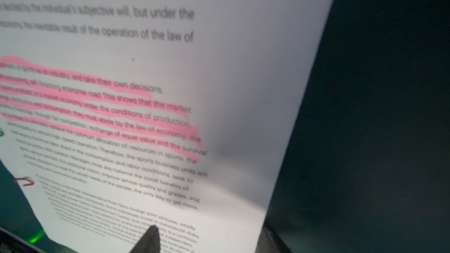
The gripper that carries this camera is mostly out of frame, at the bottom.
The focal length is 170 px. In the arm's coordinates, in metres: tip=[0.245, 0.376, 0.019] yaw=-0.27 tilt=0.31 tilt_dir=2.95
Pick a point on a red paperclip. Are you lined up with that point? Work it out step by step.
Red paperclip: pixel (24, 181)
Where the gripper would land: (211, 222)
Offset right in the picture ~ -0.169 m
Offset up in the picture ~ -0.015 m (as if seen from straight overhead; perspective puts the point's pixel above the landing spot)
Picture right, in the arm's axes = (cos(yaw), sin(yaw)) = (cos(-0.27), sin(-0.27)) = (0.964, -0.267)
Picture up, in the arm's axes = (-sin(yaw), cos(yaw)) = (0.267, 0.964)
Move = offset right * picture right + offset up * picture up = -0.169 * (0.964, -0.267) + (-0.015) * (0.267, 0.964) = (-0.167, 0.031) m
New position = tip + move = (0.245, 0.376) + (-0.167, 0.031) = (0.078, 0.407) m
Distance to move = sqrt((-0.167)**2 + 0.031**2) = 0.170 m
Lined up (within 0.02 m)? 0.170 >= 0.02, so no
